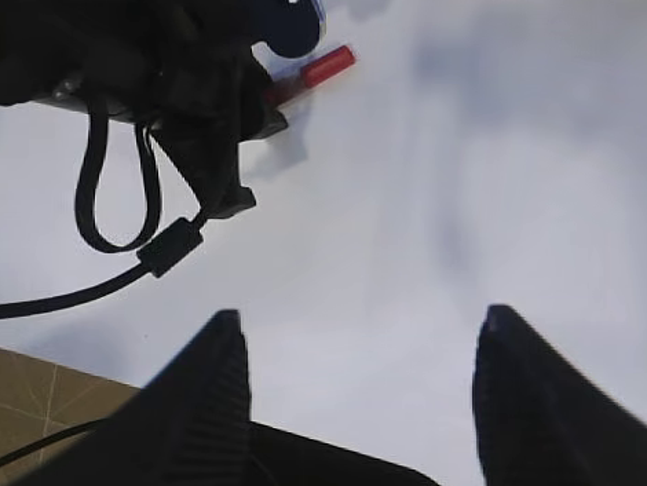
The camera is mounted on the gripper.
> dist the point at (236, 380) to the point at (533, 278), in centimetres?
Roughly 28.9 cm
> Estimate the camera's range to the point at (592, 408). In centimetres, please.
Roughly 8.4 cm
> how far away is the point at (478, 143) from the camera in this shot
In centimetres, please.
Roughly 37.5 cm
> Between the point at (236, 380) and the point at (596, 434), what's closest to the camera?
The point at (596, 434)
> For this image, determine the depth of the point at (533, 278). In centimetres, please.
Roughly 36.9 cm
> I need the actual distance from the point at (534, 471) to the point at (592, 408), not the on-screen one. In centimetres, please.
Roughly 1.2 cm
> Estimate depth: the point at (534, 471). In centimetres, please.
Roughly 8.8 cm
